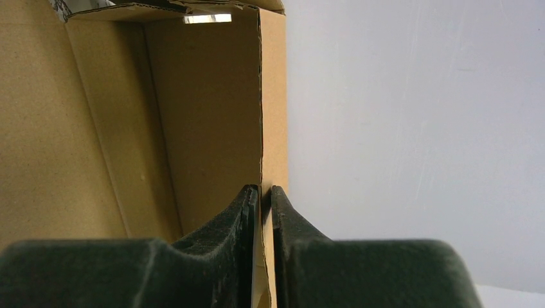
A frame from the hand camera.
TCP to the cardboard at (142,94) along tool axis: 2.4 in
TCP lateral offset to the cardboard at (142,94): left by 3.0 in
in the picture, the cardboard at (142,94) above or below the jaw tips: above
